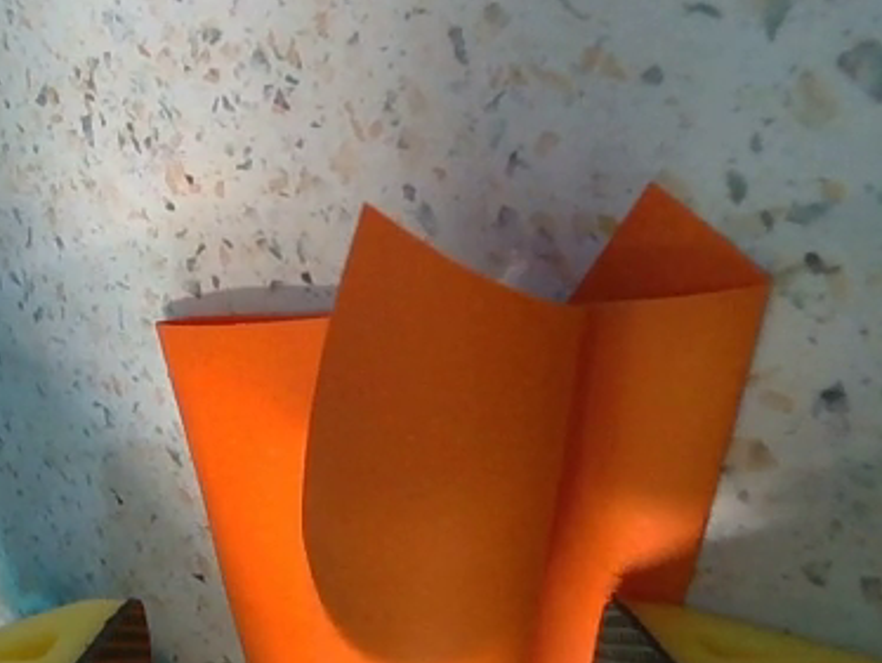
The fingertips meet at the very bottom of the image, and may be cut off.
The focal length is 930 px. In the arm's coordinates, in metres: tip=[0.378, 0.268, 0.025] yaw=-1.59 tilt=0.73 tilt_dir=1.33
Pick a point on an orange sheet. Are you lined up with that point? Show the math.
Orange sheet: pixel (512, 451)
Spot straight below the gripper: (375, 645)
Gap right in the image ≈ 0.013 m
Gap up in the image ≈ 0.024 m
Image right, in the arm's axes = (cos(yaw), sin(yaw)) = (cos(-1.59), sin(-1.59)) = (-0.019, -1.000)
Image up, in the arm's axes = (-sin(yaw), cos(yaw)) = (1.000, -0.019)
Move = gap right · image right + gap up · image up = 0.013 · (-0.019, -1.000) + 0.024 · (1.000, -0.019) = (0.024, -0.013) m
Goal = tip + move = (0.378, 0.268) + (0.024, -0.013) = (0.402, 0.255) m
Length of the move = √(0.024² + (-0.013)²) = 0.027 m
Lined up (within 0.02 m)? 0.027 ≥ 0.02, so no
